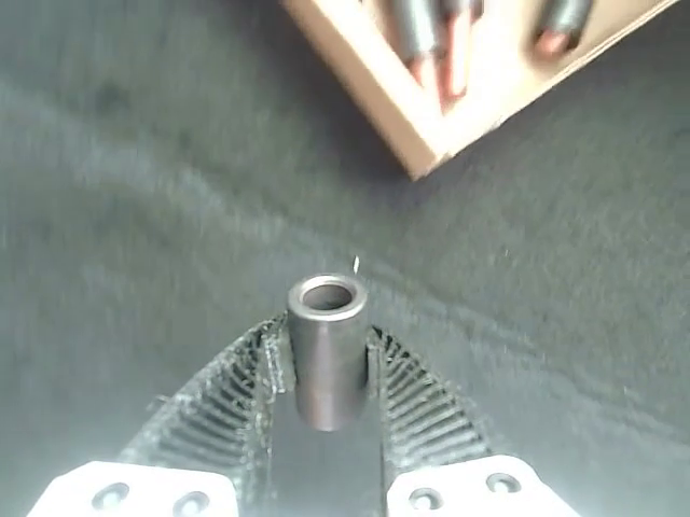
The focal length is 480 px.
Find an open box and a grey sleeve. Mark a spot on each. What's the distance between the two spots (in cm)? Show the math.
Open box: pixel (368, 86), depth ≈ 16.7 cm
Grey sleeve: pixel (325, 345), depth ≈ 11.5 cm
Gap in the image plane ≈ 8.1 cm
Depth gap = 16.7 − 11.5 = 5.2 cm
Distance = √(gap in the image plane² + depth gap²) = √(8.1² + 5.2²) = 9.6 cm
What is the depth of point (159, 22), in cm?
18.4
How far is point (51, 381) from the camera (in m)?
0.179
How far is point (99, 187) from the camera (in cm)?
18.2
